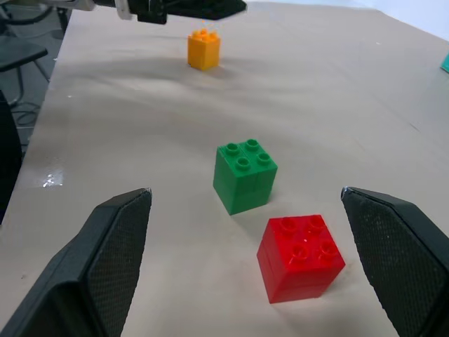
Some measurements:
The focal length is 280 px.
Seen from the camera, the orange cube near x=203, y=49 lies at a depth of 32.8 cm.
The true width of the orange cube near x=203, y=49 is 4.0 cm.
